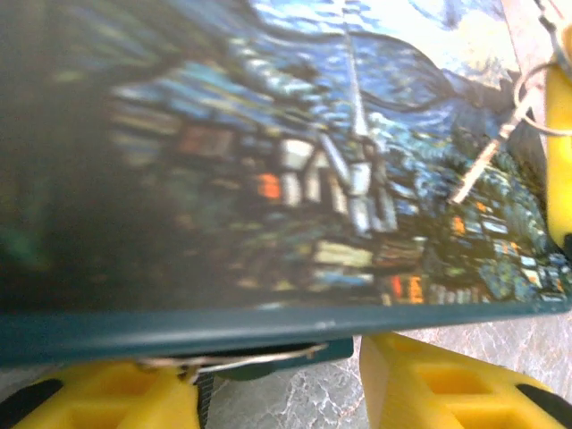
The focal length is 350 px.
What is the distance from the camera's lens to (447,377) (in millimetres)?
71

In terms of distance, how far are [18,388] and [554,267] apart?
0.393 feet

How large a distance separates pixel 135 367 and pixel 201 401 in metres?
0.021

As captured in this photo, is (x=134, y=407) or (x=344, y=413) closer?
(x=134, y=407)

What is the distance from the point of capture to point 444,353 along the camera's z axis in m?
0.075

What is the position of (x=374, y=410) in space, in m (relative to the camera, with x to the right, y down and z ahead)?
(0.022, 0.046, 0.082)

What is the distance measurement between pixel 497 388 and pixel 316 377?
0.229 ft

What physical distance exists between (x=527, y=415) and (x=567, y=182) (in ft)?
0.147

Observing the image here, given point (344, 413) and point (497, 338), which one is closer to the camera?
point (344, 413)

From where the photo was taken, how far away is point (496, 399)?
2.32 inches

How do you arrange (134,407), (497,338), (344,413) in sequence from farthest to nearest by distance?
(497,338)
(344,413)
(134,407)

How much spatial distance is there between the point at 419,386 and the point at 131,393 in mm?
52

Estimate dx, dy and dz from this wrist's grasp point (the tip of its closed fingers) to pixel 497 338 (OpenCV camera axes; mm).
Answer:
(121, 35, 103)

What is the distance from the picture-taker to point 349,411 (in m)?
0.125

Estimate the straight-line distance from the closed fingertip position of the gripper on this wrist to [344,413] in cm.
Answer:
5.1

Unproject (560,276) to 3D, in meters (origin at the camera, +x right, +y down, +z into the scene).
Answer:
(0.061, 0.013, 0.076)

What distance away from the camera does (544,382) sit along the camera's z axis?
0.214 meters

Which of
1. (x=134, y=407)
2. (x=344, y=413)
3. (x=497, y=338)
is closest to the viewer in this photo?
(x=134, y=407)

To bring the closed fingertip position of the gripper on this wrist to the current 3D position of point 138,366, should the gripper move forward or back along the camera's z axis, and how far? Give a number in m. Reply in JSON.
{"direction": "back", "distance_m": 0.022}

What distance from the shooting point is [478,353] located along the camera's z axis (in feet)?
0.598

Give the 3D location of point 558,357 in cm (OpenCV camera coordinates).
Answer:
(18.6, 9.5, 23.4)

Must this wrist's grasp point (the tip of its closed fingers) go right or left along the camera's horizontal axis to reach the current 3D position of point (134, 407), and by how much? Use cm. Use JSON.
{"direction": "left", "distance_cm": 2.5}

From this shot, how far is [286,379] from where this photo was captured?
11.4 cm

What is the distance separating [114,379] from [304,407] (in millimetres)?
68

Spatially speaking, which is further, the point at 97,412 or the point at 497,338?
the point at 497,338

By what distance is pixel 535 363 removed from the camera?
0.704 feet

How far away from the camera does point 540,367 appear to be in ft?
0.708
